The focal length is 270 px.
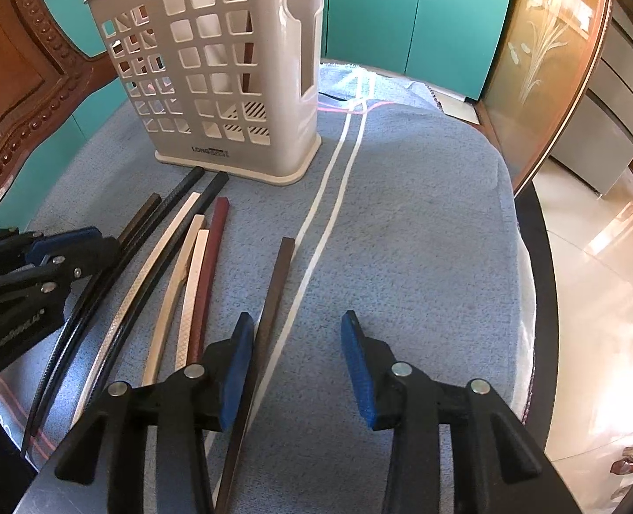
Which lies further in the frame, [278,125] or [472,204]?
[472,204]

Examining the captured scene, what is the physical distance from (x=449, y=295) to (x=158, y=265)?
0.570ft

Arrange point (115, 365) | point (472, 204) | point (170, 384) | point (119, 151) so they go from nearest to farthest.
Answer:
point (170, 384) < point (115, 365) < point (472, 204) < point (119, 151)

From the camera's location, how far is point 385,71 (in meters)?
1.207

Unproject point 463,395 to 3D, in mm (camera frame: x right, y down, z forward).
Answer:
(48, 44, 69)

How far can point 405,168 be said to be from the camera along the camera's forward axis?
18.1 cm

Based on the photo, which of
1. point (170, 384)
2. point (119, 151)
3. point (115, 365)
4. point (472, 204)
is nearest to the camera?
point (170, 384)

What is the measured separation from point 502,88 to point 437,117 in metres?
1.251

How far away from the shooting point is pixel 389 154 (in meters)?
0.189

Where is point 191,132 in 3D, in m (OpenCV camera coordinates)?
(-0.087, -0.088, 0.162)

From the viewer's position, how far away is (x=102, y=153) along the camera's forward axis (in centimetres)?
19.3

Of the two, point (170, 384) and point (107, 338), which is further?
point (107, 338)

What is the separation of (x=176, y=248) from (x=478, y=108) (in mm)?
1634

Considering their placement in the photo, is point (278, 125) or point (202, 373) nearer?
point (202, 373)

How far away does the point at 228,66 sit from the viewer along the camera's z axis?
0.110 meters

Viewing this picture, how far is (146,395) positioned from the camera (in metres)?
0.065

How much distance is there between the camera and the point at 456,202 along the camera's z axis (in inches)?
6.52

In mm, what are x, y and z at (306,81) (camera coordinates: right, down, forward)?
(-5, -112, 146)

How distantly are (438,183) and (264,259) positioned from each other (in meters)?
0.130

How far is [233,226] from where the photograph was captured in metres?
0.165

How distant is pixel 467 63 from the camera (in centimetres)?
98.7

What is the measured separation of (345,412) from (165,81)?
0.221 metres

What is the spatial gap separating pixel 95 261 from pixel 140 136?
15.8cm
